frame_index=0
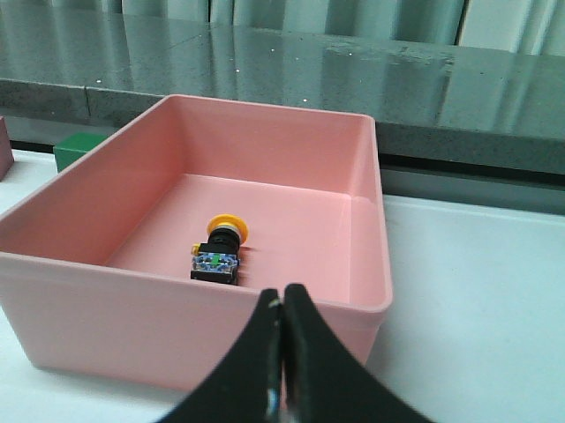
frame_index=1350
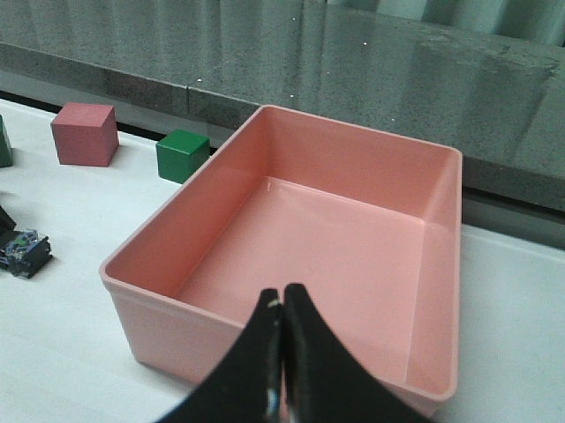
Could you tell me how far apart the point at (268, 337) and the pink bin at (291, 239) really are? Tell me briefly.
402 millimeters or so.

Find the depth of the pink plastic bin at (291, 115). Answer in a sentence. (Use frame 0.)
It's 497 millimeters away.

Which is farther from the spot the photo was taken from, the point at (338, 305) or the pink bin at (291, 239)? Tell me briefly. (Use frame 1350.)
The pink bin at (291, 239), I'd say.

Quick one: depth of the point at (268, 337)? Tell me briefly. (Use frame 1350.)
About 86 millimeters from the camera.

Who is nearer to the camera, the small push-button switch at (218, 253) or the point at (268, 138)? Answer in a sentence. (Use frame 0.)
That would be the small push-button switch at (218, 253).

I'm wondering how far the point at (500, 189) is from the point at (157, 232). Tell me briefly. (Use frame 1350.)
About 387 millimeters apart.

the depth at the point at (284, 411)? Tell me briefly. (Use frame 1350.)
Close to 94 millimeters.

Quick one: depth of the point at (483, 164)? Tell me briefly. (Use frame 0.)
Close to 506 millimeters.

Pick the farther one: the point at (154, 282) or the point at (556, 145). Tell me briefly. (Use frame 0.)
The point at (556, 145), by depth.

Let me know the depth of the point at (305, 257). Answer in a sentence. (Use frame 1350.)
Its depth is about 466 millimeters.

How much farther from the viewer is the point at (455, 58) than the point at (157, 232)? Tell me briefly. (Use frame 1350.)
Close to 440 millimeters.

